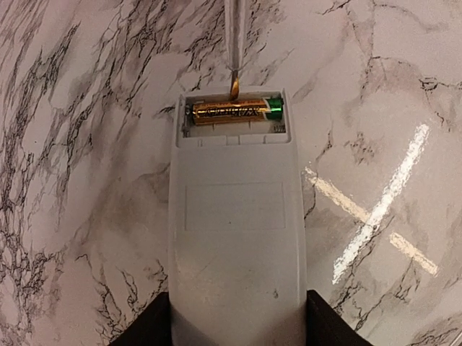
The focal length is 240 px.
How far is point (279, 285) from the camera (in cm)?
8.1
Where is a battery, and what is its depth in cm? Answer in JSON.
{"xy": [257, 109], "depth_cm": 10.7}
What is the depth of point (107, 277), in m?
0.147
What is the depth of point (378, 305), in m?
0.110
